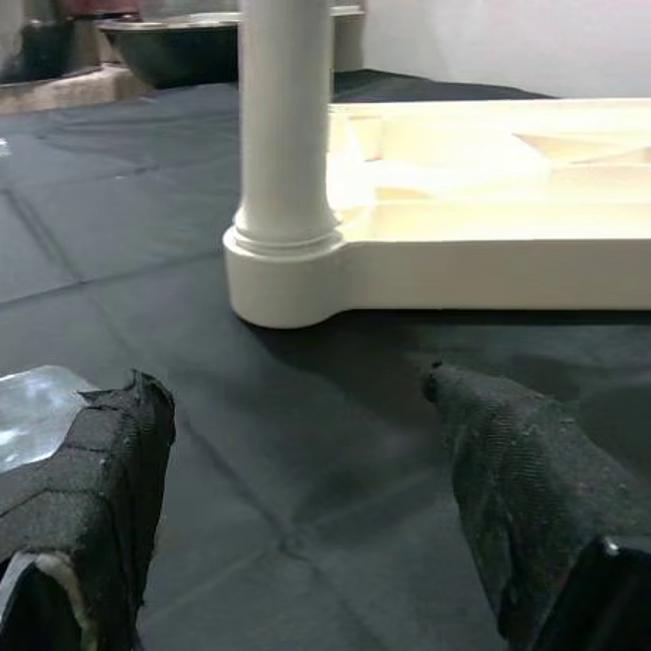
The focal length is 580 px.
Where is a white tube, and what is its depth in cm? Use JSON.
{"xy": [285, 35], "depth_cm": 20.9}
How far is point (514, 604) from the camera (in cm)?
7.4
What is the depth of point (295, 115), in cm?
22.5
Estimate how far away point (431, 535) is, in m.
0.17
